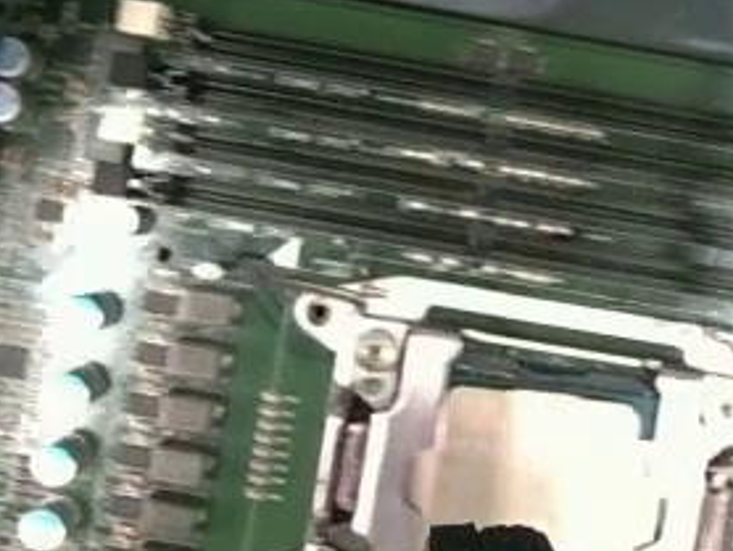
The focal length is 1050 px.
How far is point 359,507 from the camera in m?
0.207

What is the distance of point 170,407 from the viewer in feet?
0.676

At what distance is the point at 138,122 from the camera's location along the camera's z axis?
0.623ft

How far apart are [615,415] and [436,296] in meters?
0.041

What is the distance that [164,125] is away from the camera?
0.195m

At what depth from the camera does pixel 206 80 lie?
0.669 feet

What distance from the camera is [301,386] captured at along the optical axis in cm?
21.1

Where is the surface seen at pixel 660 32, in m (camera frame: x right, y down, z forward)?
(0.056, -0.046, 0.192)

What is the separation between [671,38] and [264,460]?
0.115 metres

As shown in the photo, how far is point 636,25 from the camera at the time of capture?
0.188m

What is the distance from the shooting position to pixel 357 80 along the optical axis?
8.12 inches

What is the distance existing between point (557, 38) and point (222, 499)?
113 millimetres

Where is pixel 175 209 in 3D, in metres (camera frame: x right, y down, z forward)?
(-0.038, -0.013, 0.209)

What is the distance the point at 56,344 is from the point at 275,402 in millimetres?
45

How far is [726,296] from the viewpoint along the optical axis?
208 millimetres

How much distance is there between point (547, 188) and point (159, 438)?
3.57 inches

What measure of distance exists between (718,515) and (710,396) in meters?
0.023

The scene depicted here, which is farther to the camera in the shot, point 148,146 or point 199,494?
point 199,494

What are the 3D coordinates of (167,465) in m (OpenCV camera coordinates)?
(-0.038, 0.036, 0.206)
